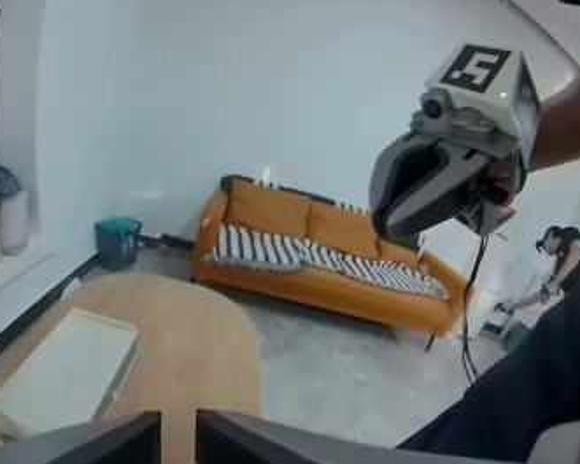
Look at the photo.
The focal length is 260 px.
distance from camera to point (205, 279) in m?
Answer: 1.47
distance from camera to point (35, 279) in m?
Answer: 0.75
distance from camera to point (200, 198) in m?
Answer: 1.87
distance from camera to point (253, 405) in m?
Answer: 0.43
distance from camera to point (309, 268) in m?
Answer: 1.44
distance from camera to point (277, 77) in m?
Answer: 1.73
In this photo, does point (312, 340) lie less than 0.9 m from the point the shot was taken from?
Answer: no
